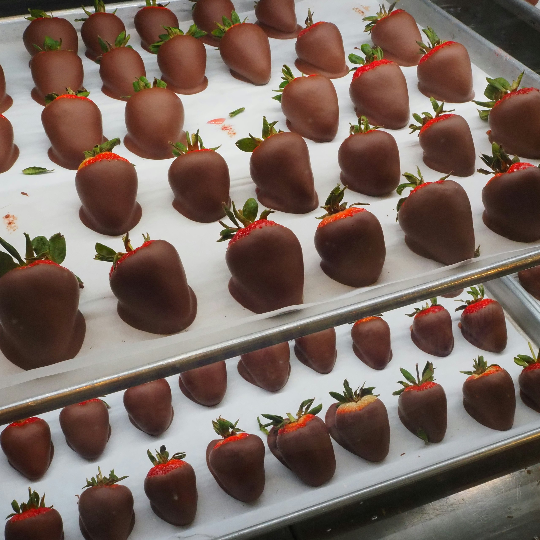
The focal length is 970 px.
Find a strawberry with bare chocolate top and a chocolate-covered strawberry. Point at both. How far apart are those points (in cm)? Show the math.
Strawberry with bare chocolate top: pixel (302, 444), depth ≈ 55.6 cm
Chocolate-covered strawberry: pixel (35, 301), depth ≈ 43.2 cm
Offset in the image plane ≈ 15.0 cm
Depth offset = 55.6 - 43.2 = 12.4 cm
Distance = sqrt(offset in the image plane^2 + depth offset^2) = sqrt(15.0^2 + 12.4^2) = 19.5 cm
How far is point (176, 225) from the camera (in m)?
0.512
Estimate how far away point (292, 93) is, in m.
0.572
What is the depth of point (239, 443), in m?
0.545
